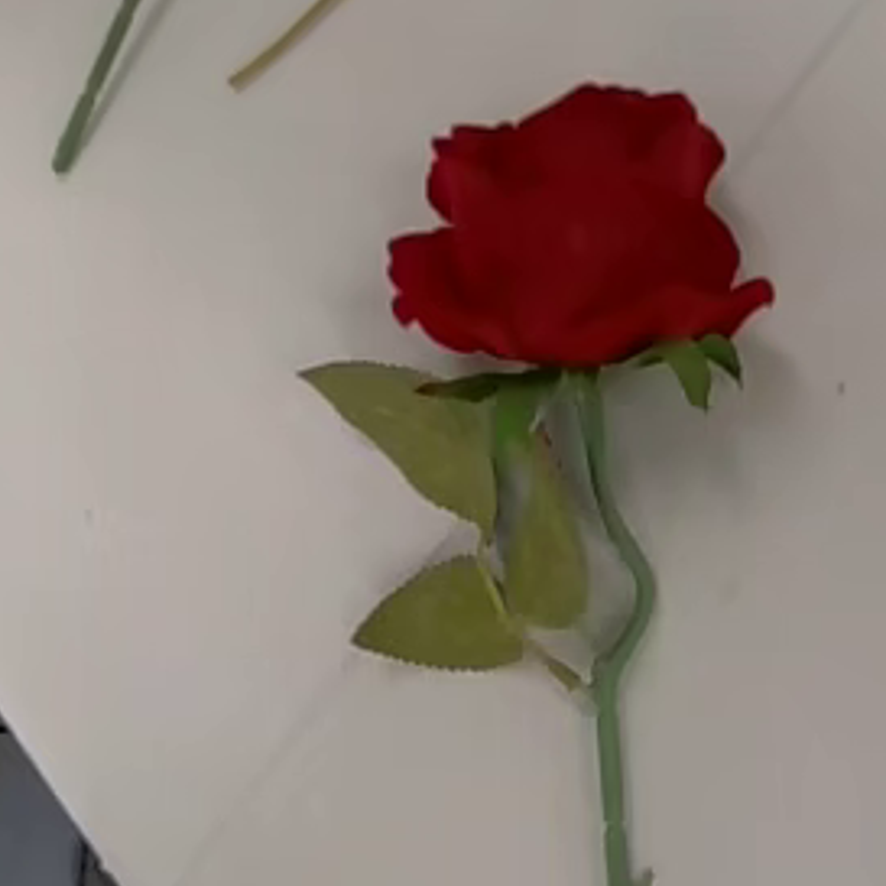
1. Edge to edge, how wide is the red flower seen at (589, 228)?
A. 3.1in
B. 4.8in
A
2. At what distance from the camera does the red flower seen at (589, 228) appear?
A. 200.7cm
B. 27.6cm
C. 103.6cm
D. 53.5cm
B
